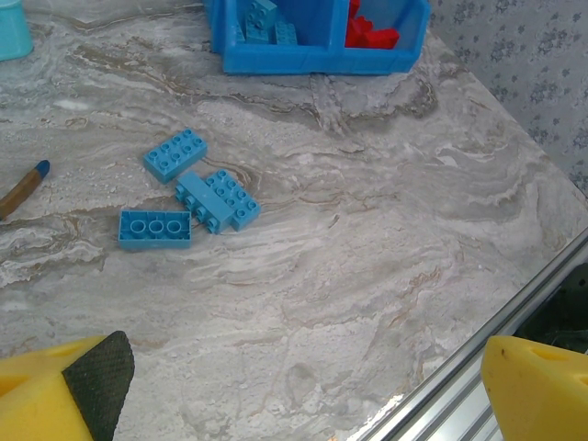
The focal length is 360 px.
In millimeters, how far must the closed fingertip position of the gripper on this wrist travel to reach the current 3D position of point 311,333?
278

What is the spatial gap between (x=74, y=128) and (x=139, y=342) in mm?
241

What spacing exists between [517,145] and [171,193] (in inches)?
22.85

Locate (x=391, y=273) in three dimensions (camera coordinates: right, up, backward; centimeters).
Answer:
(10.9, -6.1, -42.1)

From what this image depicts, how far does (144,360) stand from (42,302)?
98 millimetres

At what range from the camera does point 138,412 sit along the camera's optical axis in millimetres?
286

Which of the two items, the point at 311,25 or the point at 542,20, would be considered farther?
the point at 542,20

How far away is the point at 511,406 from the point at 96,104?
0.461 meters

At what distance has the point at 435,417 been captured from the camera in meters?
0.359

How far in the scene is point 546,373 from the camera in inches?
2.69

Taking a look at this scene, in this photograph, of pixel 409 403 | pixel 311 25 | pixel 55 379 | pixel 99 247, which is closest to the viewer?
pixel 55 379

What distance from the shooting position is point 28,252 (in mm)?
315

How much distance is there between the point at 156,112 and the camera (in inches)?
16.73

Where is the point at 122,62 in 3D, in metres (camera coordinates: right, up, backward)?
(-0.219, 0.197, -0.444)

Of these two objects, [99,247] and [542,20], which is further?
[542,20]

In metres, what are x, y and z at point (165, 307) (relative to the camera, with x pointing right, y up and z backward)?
(-0.121, -0.079, -0.329)

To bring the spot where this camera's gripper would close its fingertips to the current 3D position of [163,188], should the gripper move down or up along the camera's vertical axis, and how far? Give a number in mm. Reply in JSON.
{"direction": "up", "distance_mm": 69}

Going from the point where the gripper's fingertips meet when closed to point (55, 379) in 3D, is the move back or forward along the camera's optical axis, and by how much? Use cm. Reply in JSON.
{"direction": "back", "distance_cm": 2.5}

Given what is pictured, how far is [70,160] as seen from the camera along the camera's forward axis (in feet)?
1.200

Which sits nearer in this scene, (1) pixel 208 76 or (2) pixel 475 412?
(2) pixel 475 412

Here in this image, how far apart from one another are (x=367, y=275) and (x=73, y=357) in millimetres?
358

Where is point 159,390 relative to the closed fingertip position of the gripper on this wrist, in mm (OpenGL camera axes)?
(-117, -105, -204)

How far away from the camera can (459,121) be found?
602mm

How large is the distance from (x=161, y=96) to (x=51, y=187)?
0.549 feet

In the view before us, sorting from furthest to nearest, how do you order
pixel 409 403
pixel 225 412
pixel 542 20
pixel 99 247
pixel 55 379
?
pixel 542 20 → pixel 409 403 → pixel 99 247 → pixel 225 412 → pixel 55 379

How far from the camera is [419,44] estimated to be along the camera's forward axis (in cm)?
54.3

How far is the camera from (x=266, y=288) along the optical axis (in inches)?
14.45
